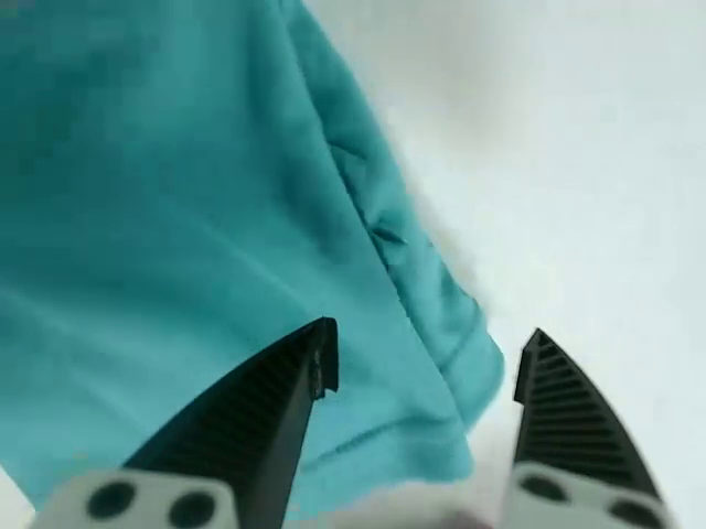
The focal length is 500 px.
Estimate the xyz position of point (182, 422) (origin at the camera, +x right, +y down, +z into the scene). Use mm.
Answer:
(-33, 29, 91)

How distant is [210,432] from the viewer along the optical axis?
0.09 m

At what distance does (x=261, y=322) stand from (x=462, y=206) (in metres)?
0.08

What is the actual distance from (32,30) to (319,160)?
0.285 feet

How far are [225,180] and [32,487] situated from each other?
0.423 ft

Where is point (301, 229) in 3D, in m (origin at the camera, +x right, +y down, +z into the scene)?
(-0.021, -0.012, 0.166)

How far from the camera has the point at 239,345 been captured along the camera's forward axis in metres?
0.17

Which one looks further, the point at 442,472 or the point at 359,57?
the point at 442,472

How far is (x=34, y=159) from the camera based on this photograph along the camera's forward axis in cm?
14.7

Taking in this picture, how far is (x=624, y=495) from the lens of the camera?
0.07m

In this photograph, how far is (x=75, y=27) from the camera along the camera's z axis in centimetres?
13.9

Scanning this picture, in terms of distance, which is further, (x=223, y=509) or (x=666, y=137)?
(x=666, y=137)

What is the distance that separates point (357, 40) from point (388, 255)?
2.72 inches

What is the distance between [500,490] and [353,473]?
0.07 metres

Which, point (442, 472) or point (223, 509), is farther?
point (442, 472)

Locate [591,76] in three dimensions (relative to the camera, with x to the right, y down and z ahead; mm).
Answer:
(76, -63, 168)

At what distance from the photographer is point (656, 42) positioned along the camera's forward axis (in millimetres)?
168

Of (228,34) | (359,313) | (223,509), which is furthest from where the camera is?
(359,313)

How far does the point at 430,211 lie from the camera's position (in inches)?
6.77

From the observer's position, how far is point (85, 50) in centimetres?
14.1

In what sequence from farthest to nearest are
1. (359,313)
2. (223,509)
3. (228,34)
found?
(359,313), (228,34), (223,509)

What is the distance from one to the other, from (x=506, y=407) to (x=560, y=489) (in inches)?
5.17

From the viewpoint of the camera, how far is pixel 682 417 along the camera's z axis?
21.8 centimetres
